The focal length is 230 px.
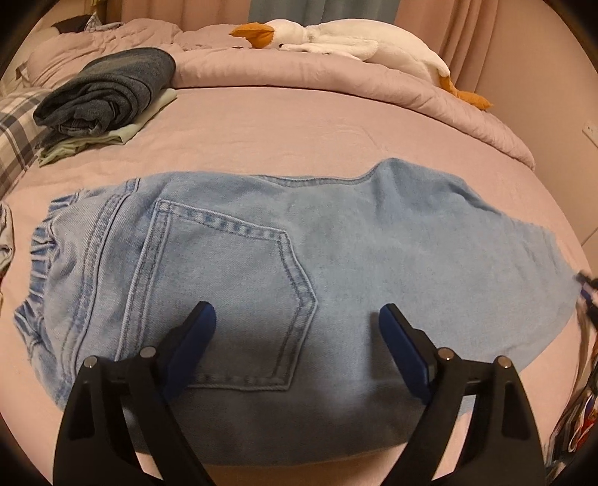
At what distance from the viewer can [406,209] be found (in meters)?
0.190

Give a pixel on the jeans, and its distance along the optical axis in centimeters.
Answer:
(284, 269), 13.3 centimeters

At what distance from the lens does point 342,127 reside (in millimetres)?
296

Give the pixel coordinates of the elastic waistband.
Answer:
(41,258)

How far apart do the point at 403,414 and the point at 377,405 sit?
1.8 cm

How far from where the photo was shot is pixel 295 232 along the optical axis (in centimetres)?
14.9

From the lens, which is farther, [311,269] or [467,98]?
[467,98]

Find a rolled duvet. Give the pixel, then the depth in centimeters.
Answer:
[336, 75], 38.1 centimeters

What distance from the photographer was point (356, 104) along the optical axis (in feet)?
1.252

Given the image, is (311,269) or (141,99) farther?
(141,99)

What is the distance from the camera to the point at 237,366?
0.097m

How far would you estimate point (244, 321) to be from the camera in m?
0.112

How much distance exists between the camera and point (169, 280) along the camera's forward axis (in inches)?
4.21

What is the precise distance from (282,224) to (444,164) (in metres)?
0.295

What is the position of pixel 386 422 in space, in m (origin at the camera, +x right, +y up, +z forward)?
(0.045, -0.093, 0.088)

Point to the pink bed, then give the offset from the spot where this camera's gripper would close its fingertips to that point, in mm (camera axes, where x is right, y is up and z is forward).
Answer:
[262, 123], offset (-50, 195, 140)

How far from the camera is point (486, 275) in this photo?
0.160m

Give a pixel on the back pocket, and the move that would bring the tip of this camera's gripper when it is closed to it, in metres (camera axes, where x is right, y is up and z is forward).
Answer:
[224, 299], offset (-0.040, 0.006, -0.015)

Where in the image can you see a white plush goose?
(336, 37)

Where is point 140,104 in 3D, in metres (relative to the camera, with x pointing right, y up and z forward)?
(-0.226, 0.200, 0.220)

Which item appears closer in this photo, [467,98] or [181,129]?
[181,129]

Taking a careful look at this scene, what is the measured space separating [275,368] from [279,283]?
48mm

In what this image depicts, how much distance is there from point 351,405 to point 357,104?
1.548ft
